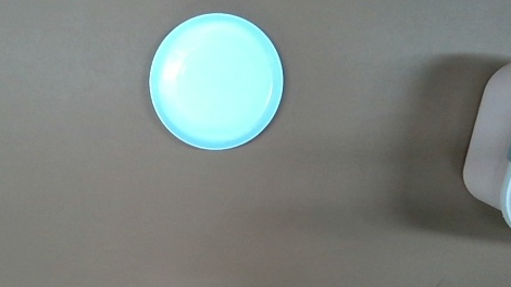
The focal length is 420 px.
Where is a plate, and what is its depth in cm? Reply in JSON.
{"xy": [215, 73], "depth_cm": 59.0}
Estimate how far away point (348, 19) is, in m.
0.575
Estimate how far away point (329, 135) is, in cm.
60.8
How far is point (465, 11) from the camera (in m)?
0.566
